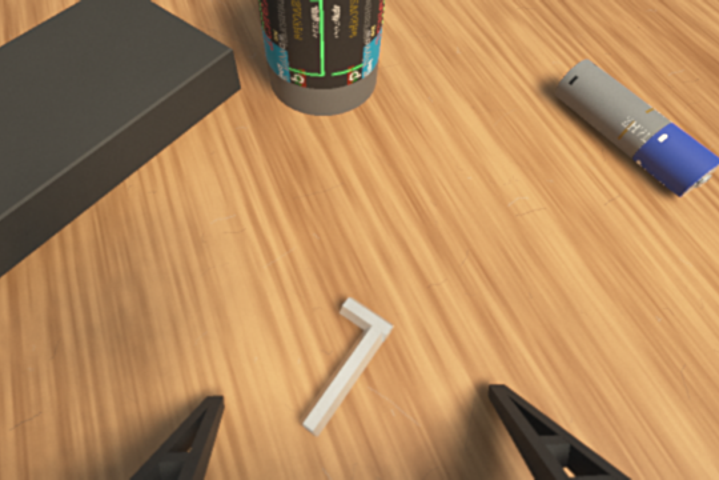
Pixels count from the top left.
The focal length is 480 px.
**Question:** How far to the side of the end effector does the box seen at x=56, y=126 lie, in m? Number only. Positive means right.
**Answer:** -0.105

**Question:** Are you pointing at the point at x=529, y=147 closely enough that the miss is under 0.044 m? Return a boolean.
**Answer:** false

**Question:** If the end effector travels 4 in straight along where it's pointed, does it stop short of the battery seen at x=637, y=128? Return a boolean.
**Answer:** false

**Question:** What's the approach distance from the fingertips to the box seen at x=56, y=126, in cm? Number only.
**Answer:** 5.3

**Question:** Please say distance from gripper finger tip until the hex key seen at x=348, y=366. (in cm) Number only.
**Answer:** 0.9

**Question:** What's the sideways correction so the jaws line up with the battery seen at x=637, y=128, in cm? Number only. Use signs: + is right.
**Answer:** +11.1

